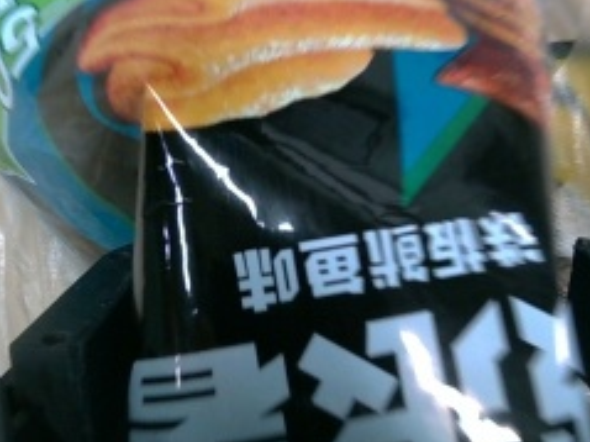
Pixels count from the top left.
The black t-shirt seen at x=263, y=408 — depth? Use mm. Black t-shirt not found
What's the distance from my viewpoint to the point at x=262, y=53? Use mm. 70 millimeters
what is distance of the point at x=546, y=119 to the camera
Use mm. 78 millimeters
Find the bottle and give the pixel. Not in the image
